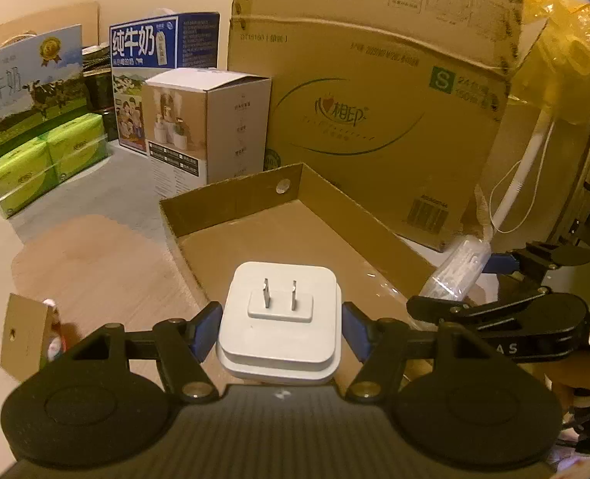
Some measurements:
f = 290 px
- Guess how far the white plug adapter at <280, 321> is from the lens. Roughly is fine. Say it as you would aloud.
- Twelve centimetres.
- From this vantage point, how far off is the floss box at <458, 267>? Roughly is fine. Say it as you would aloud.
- Nineteen centimetres.
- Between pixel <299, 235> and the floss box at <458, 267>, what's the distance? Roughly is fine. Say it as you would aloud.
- Twenty-three centimetres.
